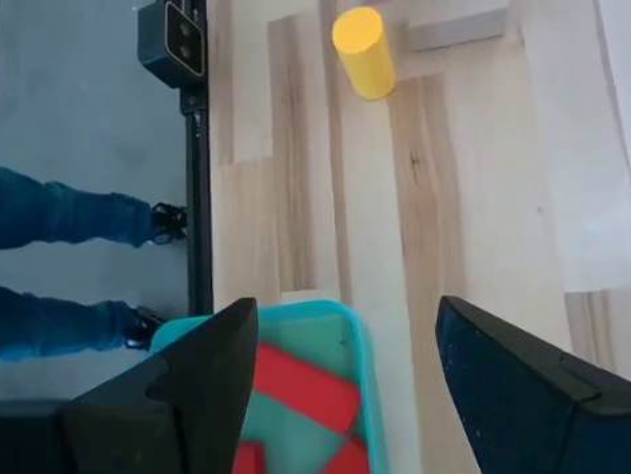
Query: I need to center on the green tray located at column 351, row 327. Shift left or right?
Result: right
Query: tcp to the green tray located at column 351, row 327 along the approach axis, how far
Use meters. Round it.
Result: ~0.15 m
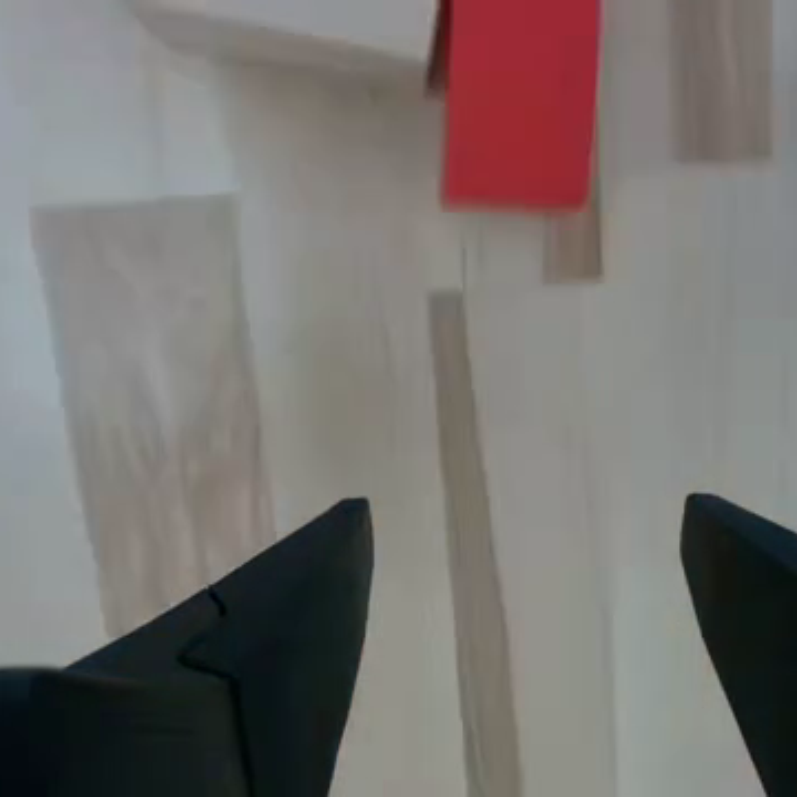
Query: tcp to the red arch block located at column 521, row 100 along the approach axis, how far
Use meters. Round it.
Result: ~0.06 m
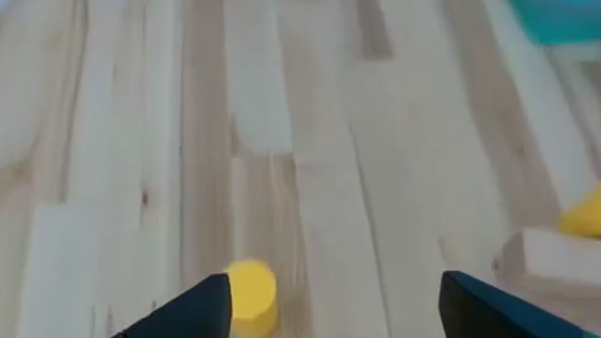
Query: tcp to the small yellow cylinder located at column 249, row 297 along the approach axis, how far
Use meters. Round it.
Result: ~0.10 m
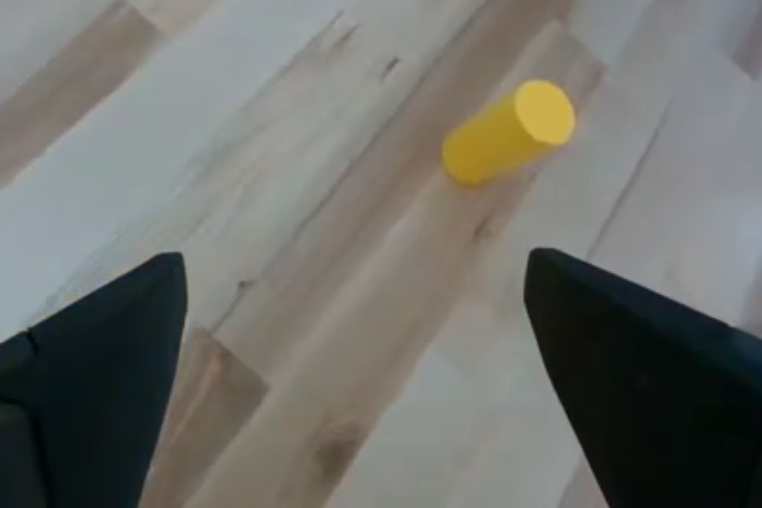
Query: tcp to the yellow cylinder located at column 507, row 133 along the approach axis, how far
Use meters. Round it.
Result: ~0.16 m
